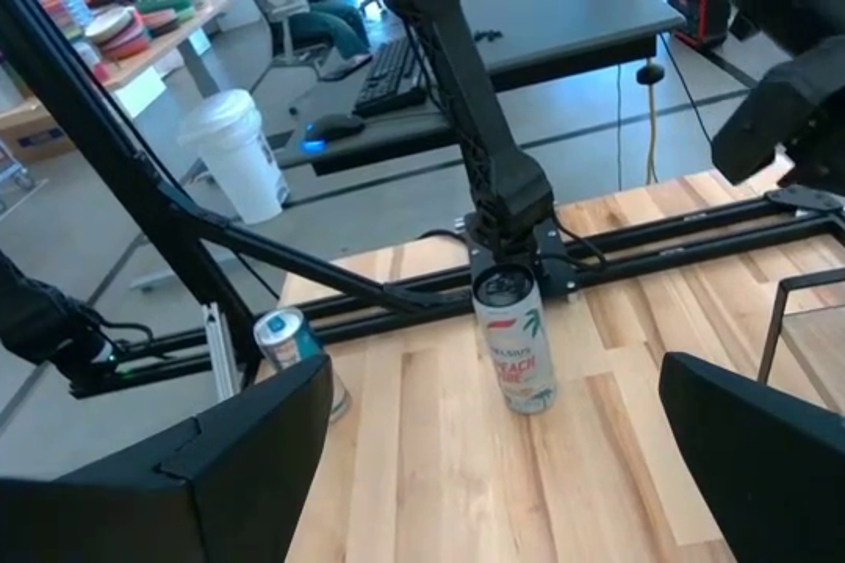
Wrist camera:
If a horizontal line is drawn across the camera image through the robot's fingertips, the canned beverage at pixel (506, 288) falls above it.
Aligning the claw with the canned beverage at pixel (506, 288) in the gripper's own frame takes 33 millimeters to the right and 97 millimeters down.
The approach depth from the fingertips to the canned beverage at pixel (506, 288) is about 302 millimeters.
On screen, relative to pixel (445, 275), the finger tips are lower.
